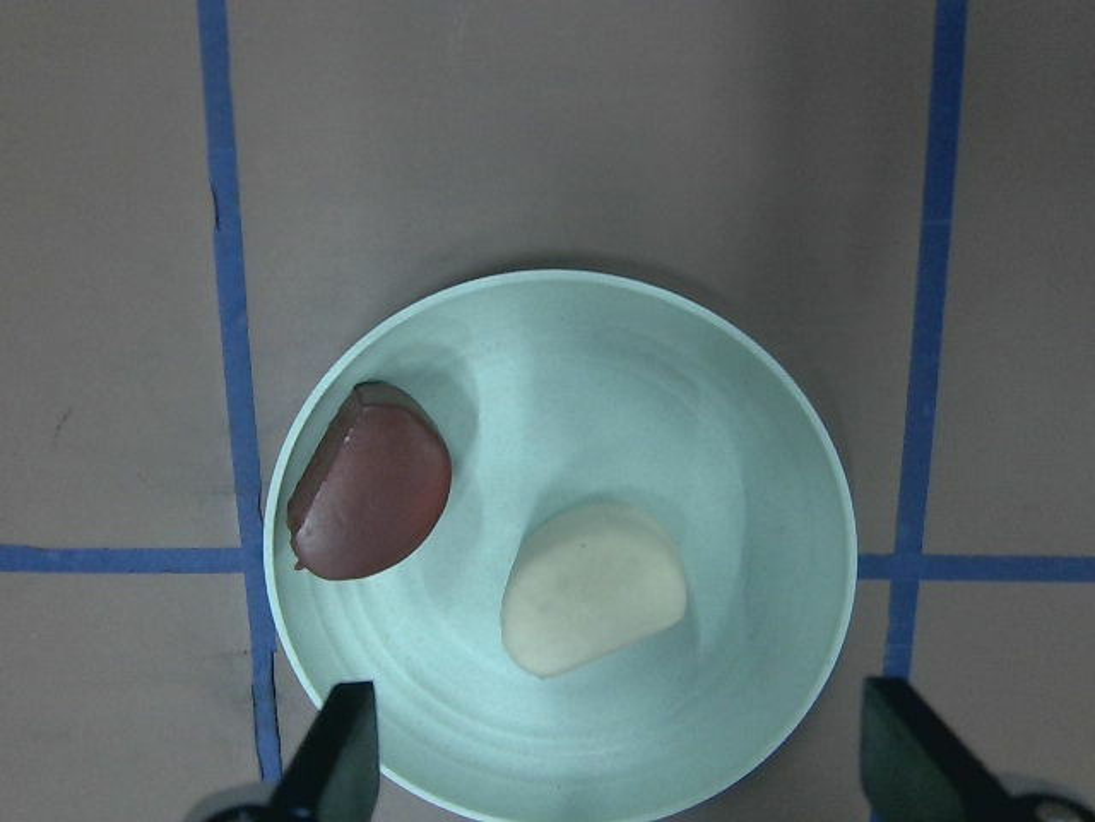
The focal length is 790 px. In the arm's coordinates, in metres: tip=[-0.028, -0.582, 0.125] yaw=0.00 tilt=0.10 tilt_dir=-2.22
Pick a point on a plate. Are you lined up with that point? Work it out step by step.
Plate: at (572, 386)
Where the gripper would land: (608, 540)
Error right in the image ≈ -0.012 m
Error up in the image ≈ 0.045 m
Image right, in the arm's axes = (cos(yaw), sin(yaw)) = (cos(0.00), sin(0.00)) = (1.000, 0.000)
Image up, in the arm's axes = (-sin(yaw), cos(yaw)) = (0.000, 1.000)
Move = error right × image right + error up × image up = -0.012 × (1.000, 0.000) + 0.045 × (0.000, 1.000) = (-0.012, 0.045) m
Goal = tip + move = (-0.028, -0.582) + (-0.012, 0.045) = (-0.040, -0.537) m
Distance to move = √((-0.012)² + 0.045²) = 0.047 m
Lined up (within 0.02 m)? 0.047 ≥ 0.02, so no
